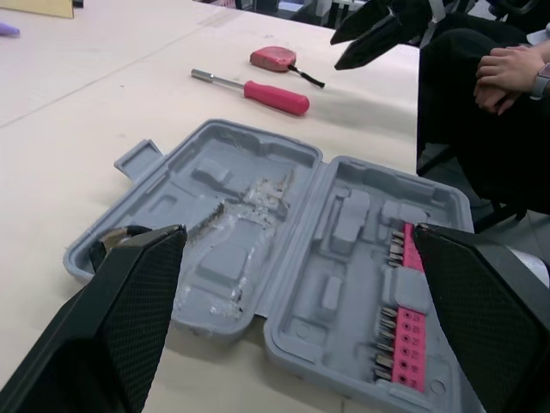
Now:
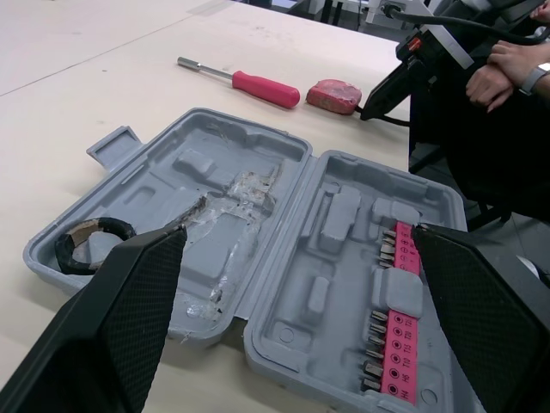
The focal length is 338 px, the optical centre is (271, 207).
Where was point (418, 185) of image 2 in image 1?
[426, 187]
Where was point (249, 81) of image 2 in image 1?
[260, 90]
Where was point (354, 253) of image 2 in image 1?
[365, 254]
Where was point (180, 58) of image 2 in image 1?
[193, 70]
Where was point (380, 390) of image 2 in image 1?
[391, 380]
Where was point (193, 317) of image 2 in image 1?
[216, 315]
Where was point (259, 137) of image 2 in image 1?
[272, 145]
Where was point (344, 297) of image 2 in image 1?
[355, 295]
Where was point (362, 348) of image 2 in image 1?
[373, 342]
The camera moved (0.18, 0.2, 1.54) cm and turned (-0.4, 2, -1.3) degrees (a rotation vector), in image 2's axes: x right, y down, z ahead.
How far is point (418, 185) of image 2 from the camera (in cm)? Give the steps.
Same point in image 1: (426, 187)
Lens distortion: small
With the camera's turn undone = (426, 187) rotated by (0.4, -2, 1.3) degrees = (412, 188)
Disparity in x = 412 − 418 = -6 px, too small to triangulate
Depth by eye ≈ 27.9 cm
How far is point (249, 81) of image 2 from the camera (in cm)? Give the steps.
Same point in image 1: (260, 90)
Lens distortion: small
With the camera's turn undone = (260, 90) rotated by (0.4, -2, 1.3) degrees = (251, 87)
Disparity in y = 87 − 81 = 6 px, too small to triangulate
Depth by eye ≈ 40.1 cm
